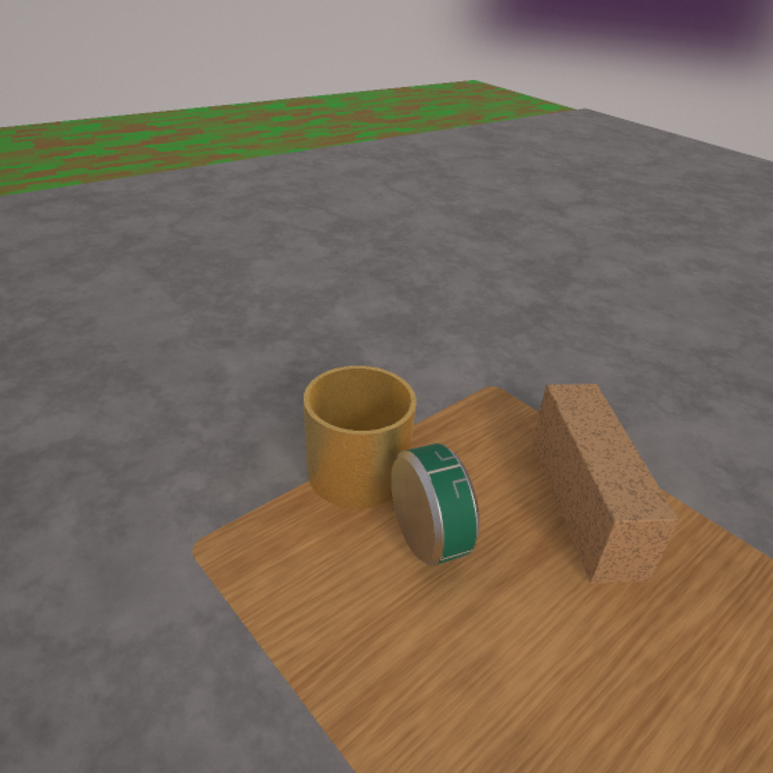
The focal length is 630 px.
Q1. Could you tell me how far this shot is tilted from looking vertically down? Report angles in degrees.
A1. Around 54 degrees

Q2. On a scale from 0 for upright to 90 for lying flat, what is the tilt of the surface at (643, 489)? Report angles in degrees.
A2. Around 90 degrees

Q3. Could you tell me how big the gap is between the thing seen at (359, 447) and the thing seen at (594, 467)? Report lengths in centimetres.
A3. Around 12.1 cm

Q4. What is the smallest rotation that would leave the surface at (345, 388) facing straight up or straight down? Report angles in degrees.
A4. Around 89 degrees

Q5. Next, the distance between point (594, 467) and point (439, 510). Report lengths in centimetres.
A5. Around 13.0 cm

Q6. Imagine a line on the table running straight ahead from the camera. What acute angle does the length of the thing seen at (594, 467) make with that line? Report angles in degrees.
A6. Around 8 degrees

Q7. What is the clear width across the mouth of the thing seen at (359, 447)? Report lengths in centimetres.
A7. Around 8.1 cm

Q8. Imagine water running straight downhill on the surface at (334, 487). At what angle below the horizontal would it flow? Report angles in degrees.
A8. Around 88 degrees

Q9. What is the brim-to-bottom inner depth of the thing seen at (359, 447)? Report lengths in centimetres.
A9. Around 7.7 cm

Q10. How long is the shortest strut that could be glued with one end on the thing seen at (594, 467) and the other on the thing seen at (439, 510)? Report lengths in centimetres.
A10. Around 8.8 cm

